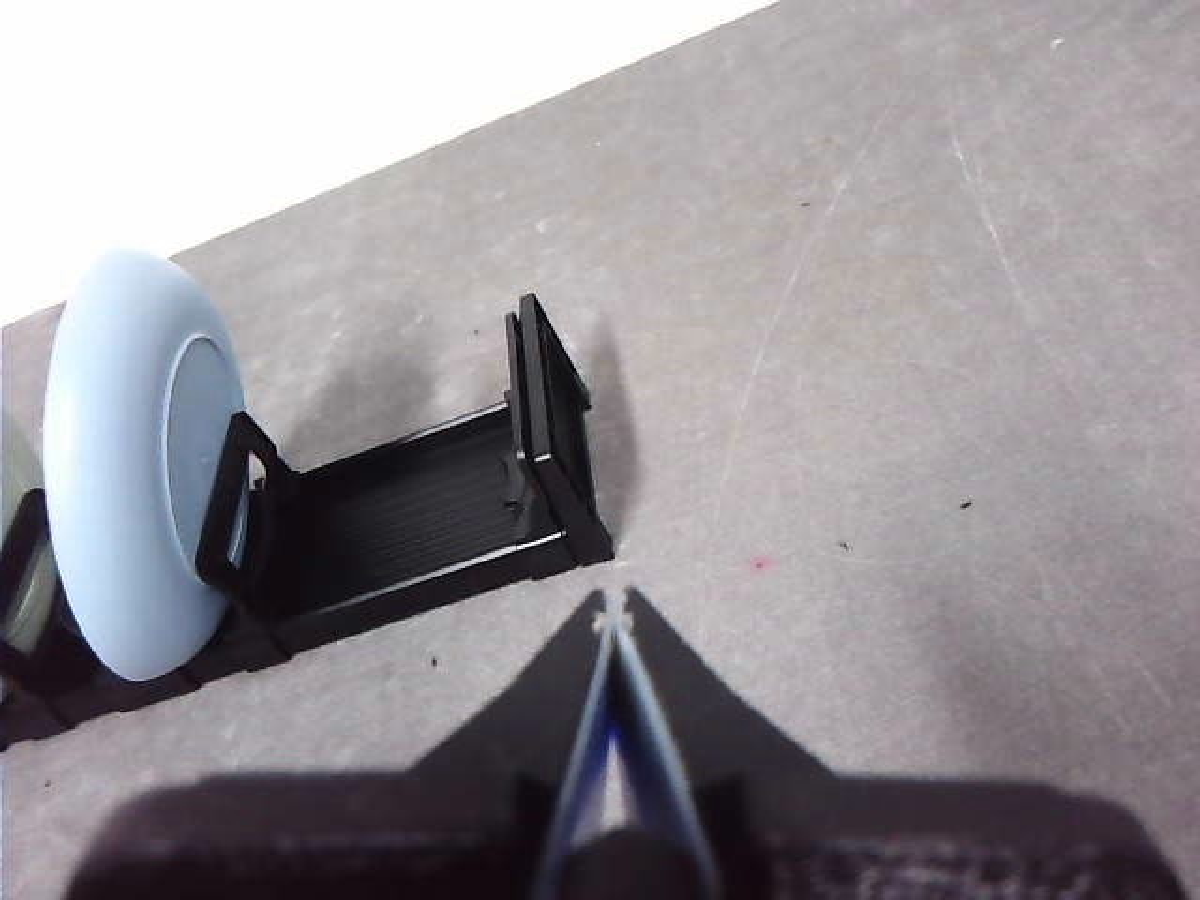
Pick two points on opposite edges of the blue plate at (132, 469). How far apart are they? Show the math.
Actual span ≈ 18.0 cm
Edges: (118, 676), (158, 258)
Apparent span = √((158 - 118)² + (676 - 258)²) = 420 px
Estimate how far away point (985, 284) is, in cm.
43.3
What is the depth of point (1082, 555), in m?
0.327
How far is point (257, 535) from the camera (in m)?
0.447
